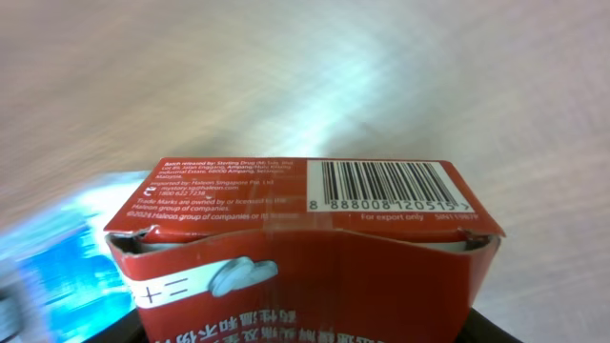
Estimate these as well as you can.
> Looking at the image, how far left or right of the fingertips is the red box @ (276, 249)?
left by 0.5cm
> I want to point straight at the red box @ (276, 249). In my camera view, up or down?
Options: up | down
up
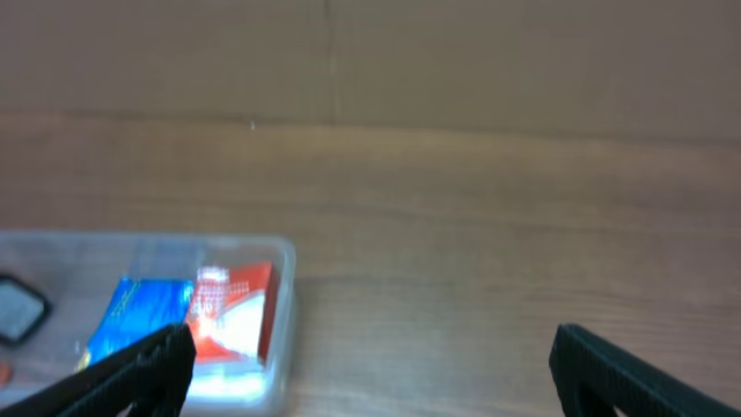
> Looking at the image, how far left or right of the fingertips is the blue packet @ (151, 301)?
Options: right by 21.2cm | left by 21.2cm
left by 21.2cm
